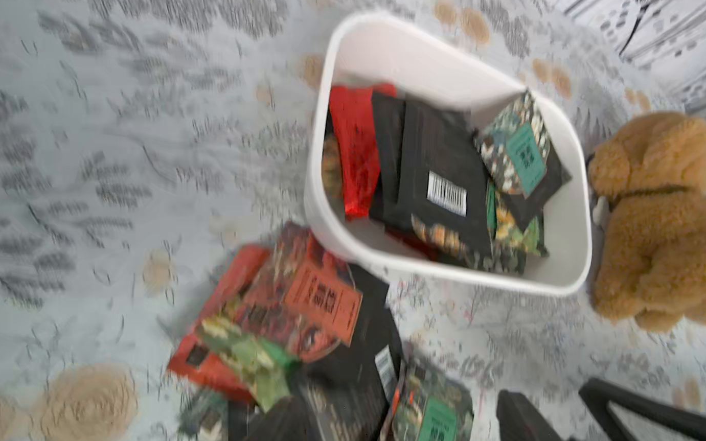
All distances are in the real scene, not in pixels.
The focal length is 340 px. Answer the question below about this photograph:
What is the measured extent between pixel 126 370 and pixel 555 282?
29.7 cm

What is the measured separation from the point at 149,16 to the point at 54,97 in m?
0.074

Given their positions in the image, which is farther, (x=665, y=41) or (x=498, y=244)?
(x=665, y=41)

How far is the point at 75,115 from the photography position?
0.706ft

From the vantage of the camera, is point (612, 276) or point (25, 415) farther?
point (612, 276)

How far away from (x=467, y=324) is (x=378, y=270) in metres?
0.094

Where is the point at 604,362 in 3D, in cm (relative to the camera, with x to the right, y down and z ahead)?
(27.5, 14.6, 34.8)

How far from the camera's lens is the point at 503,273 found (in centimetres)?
27.6

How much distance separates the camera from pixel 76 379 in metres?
0.193

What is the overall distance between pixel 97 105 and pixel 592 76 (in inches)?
22.51

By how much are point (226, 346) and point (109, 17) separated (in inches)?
7.96

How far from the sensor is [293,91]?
0.885 feet

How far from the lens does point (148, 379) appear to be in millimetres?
204

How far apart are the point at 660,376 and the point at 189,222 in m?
0.534

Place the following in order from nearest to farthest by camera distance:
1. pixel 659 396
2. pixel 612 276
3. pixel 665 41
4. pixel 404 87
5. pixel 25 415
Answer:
pixel 25 415 → pixel 404 87 → pixel 612 276 → pixel 659 396 → pixel 665 41

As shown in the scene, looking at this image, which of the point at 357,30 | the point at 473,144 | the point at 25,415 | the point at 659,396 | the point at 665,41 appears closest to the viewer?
the point at 25,415

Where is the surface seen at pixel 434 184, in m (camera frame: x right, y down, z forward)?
(0.056, -0.023, 0.228)

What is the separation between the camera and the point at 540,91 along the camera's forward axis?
40.3cm

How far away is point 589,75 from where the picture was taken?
1.506 ft

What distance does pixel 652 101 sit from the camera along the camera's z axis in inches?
20.86

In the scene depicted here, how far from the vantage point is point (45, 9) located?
0.723 feet

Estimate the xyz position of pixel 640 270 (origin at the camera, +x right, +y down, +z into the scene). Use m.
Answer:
(0.301, 0.049, 0.327)

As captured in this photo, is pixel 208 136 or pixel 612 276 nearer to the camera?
pixel 208 136
